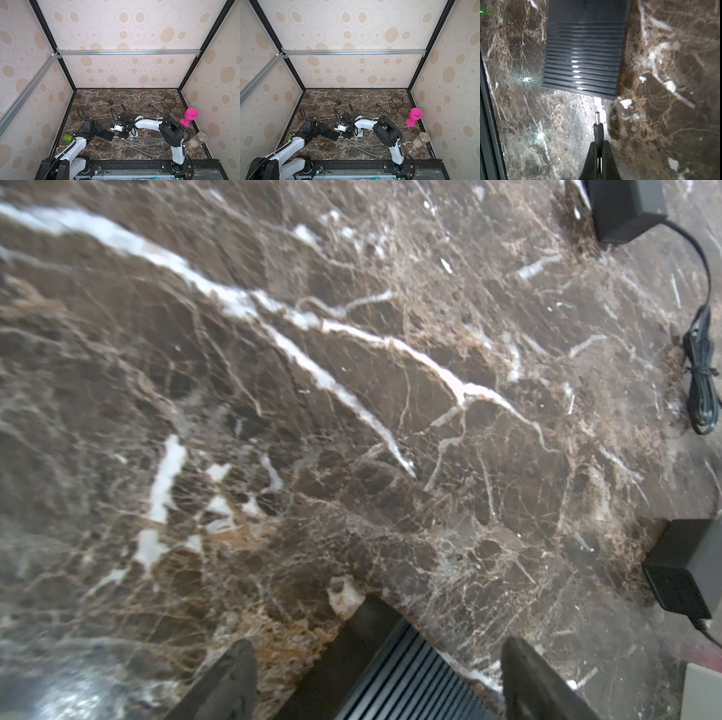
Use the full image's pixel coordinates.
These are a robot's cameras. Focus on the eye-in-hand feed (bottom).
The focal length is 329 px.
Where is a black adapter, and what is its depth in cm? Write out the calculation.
Position in the image: (690, 568)
Edge pixels: (667, 610), (713, 517)
Span in the image = sqrt((713 - 667)^2 + (610 - 517)^2) = 104 px
Physical span: about 6.2 cm
Depth = focal length * physical span / span in the image = 329 * 6.2 / 104 = 19.6 cm
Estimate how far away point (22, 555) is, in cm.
9.0
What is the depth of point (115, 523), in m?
0.099
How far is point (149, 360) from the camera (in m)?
0.106
